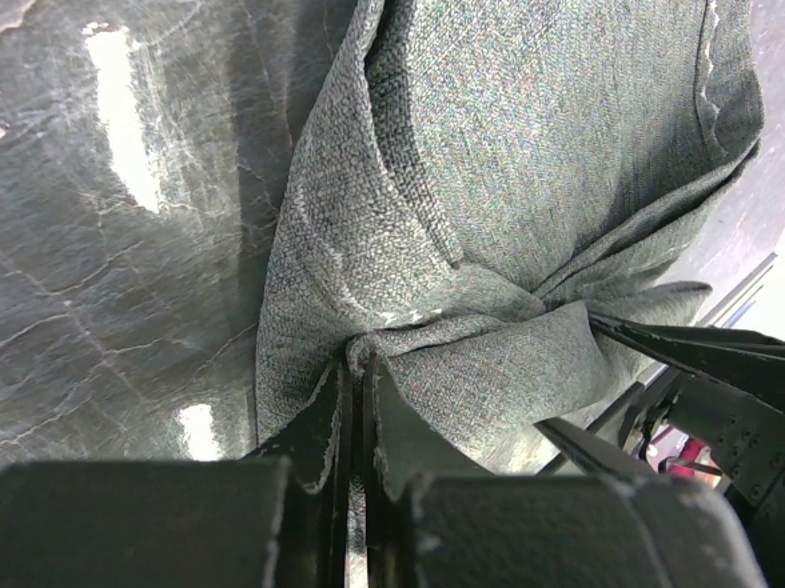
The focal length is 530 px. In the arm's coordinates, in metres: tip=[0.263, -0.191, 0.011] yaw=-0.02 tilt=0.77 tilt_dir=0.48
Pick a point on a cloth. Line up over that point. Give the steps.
Cloth: pixel (519, 146)
Spot straight below the gripper: (346, 357)
Gap right in the image: about 0.069 m
Gap up in the image: about 0.050 m
Image right, in the arm's axes = (cos(yaw), sin(yaw)) = (cos(-0.02), sin(-0.02)) = (1.000, -0.020)
Image up, in the arm's axes = (-sin(yaw), cos(yaw)) = (0.020, 1.000)
Move = gap right * image right + gap up * image up = 0.069 * (1.000, -0.020) + 0.050 * (0.020, 1.000) = (0.070, 0.049) m
New position = tip + move = (0.263, -0.191) + (0.070, 0.049) = (0.333, -0.142) m
Length of the move = sqrt(0.070^2 + 0.049^2) = 0.085 m
Lined up before the move (within 0.02 m)? 0.085 >= 0.02, so no
